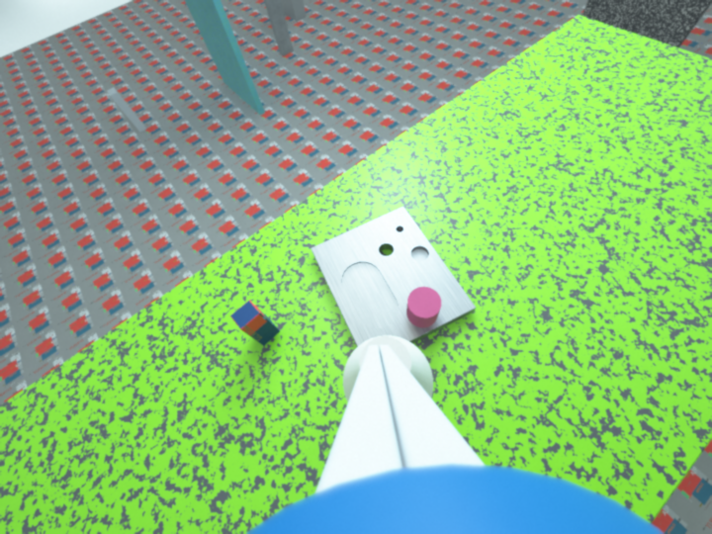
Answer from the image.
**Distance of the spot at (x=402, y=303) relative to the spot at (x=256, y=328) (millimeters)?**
184

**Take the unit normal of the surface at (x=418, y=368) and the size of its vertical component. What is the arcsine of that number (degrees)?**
26

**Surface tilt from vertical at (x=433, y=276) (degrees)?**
90

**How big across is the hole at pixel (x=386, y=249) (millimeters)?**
22

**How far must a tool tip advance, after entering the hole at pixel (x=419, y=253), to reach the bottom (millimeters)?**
9

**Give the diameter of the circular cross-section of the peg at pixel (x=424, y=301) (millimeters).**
39

